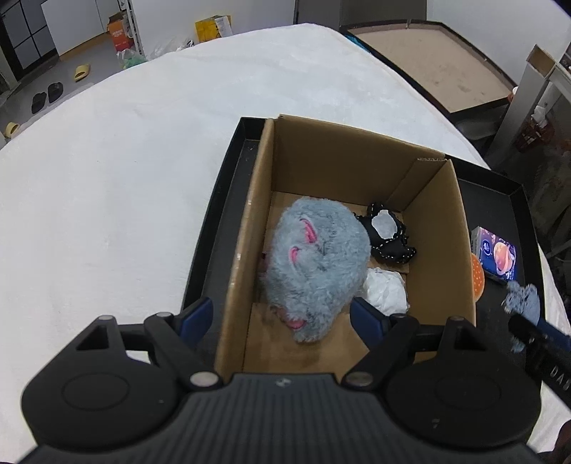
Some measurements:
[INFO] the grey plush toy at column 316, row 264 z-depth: 171 mm
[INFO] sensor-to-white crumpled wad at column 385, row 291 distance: 197 mm
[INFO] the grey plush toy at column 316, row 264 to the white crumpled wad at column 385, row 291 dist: 70 mm
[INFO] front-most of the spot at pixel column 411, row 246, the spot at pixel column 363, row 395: the spot at pixel column 363, row 395
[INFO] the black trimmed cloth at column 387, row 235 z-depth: 225 mm
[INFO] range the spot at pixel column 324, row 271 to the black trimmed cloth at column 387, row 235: 91 mm
